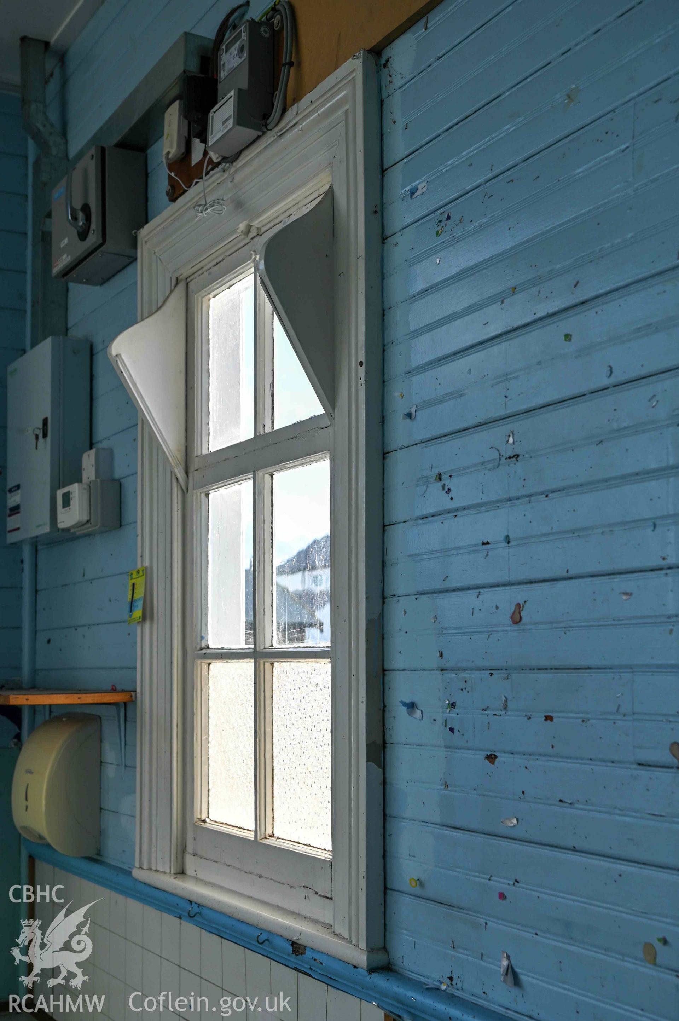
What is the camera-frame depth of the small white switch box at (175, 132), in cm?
256.1
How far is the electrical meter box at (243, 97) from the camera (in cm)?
214.5
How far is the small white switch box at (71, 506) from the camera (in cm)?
295.7
